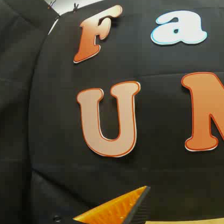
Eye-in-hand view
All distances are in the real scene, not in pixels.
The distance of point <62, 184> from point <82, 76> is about 21 inches.
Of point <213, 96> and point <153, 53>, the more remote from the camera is point <153, 53>.
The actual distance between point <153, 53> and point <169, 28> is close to 5 inches.
